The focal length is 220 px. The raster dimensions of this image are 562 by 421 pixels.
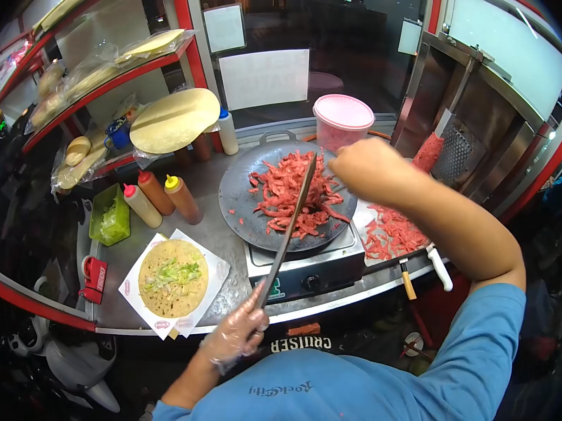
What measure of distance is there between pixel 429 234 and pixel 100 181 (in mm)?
1509

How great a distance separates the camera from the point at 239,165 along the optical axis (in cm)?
57.2

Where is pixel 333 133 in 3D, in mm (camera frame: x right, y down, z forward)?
(187, -277, 729)

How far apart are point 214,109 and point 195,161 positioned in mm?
360

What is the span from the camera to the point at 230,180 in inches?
21.32

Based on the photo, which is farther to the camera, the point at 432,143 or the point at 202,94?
the point at 202,94

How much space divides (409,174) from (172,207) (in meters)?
0.696

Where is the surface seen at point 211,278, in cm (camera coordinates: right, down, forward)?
(-19.3, 18.9, 56.4)

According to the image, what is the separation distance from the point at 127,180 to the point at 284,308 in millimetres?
1130

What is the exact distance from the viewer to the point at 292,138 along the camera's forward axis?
62.1cm

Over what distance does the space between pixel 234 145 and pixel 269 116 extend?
27.8cm

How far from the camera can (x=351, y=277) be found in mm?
505

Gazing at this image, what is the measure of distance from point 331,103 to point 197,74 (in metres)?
0.459

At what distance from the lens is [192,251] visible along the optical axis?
603 mm

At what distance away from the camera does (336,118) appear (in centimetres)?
63.8

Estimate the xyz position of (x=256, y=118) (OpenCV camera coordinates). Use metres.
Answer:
(-0.115, -0.448, 0.978)

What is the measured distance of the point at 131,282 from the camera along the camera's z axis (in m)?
0.551

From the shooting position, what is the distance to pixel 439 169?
54.9 centimetres

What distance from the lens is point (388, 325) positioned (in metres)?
1.192
